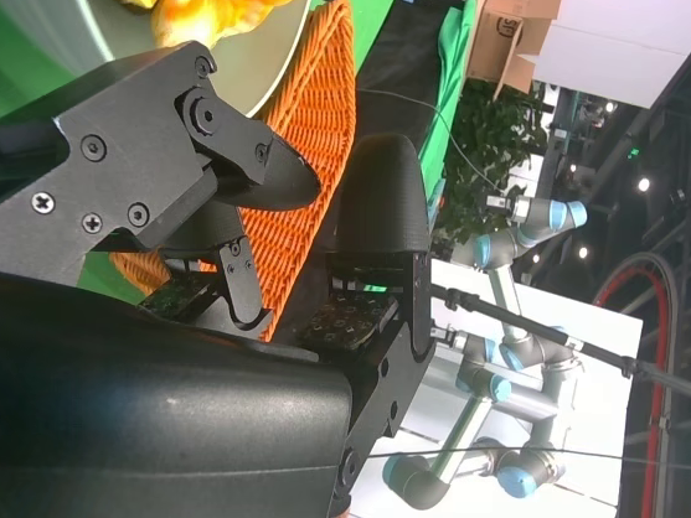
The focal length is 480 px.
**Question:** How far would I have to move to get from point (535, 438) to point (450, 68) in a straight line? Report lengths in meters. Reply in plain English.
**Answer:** Around 1.26 m.

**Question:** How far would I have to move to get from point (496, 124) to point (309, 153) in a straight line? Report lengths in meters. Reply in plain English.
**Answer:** Around 4.20 m.

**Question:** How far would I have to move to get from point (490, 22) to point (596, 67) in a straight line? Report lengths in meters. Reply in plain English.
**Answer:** Around 0.71 m.

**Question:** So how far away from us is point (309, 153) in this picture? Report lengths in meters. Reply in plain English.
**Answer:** Around 0.50 m.

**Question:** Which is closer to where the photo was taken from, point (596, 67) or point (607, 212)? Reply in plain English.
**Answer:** Point (596, 67) is the nearer one.

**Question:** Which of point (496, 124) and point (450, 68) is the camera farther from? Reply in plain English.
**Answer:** Point (496, 124), by depth.

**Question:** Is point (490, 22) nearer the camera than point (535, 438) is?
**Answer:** nope

